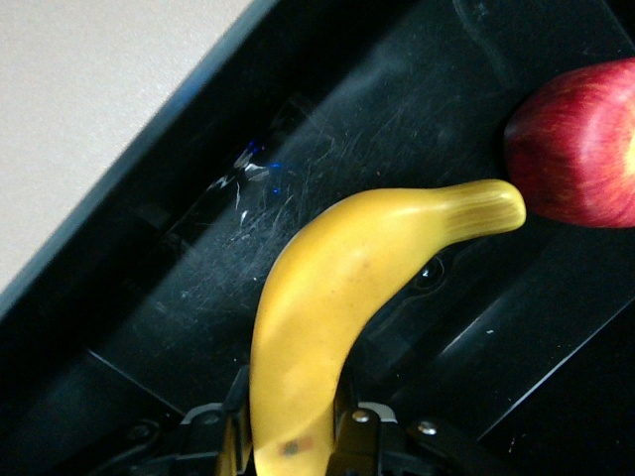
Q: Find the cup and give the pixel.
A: no cup visible
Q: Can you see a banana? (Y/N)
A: Y
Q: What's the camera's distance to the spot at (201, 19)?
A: 16.8 cm
